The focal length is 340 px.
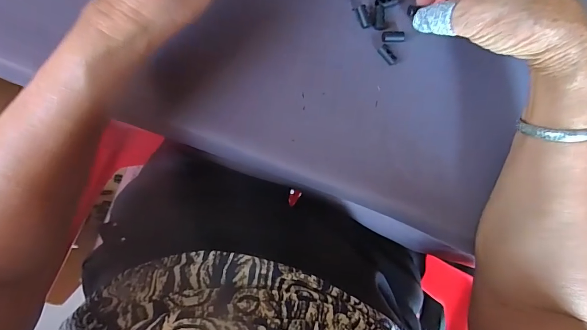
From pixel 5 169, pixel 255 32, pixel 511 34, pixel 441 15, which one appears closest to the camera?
pixel 5 169

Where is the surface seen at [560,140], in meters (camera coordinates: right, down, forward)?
(0.190, -0.017, 0.244)

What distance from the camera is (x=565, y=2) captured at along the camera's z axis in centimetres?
22.7

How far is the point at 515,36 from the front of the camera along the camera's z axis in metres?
0.241

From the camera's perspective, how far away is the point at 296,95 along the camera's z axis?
297 mm

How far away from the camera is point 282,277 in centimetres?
26.0

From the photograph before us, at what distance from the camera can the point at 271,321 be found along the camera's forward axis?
0.762 ft

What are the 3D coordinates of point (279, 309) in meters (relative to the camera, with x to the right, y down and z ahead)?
(-0.010, 0.102, 0.243)

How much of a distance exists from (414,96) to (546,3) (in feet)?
0.361

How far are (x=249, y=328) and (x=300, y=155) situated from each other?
0.142m

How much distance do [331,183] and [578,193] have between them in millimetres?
184

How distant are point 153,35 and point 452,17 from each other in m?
0.214

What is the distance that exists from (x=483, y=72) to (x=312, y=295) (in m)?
0.246

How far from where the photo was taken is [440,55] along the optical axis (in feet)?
1.018

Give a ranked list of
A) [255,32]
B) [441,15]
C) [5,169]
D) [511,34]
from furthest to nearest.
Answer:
[255,32]
[441,15]
[511,34]
[5,169]

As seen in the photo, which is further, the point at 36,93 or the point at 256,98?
the point at 256,98

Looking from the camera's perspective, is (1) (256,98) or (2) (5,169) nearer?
(2) (5,169)

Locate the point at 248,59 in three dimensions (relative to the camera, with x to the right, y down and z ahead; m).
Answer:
(-0.038, -0.089, 0.293)

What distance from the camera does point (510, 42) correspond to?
0.246 meters

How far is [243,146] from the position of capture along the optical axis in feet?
0.948

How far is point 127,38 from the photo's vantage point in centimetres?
20.3

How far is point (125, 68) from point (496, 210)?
0.994ft

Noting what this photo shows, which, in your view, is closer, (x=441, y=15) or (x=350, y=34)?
(x=441, y=15)
